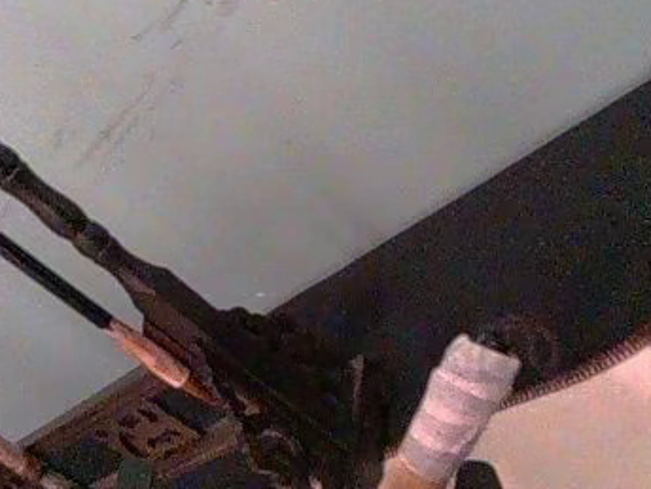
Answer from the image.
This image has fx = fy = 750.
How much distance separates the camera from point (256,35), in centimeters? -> Depth: 38.1 cm.
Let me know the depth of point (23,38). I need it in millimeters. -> Roughly 393 mm from the viewpoint.
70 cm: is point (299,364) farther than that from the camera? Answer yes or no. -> no
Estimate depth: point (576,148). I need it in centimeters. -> I'd say 37.5 cm.
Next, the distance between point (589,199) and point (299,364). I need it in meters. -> Estimated: 0.151 m.
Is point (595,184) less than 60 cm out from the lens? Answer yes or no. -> yes
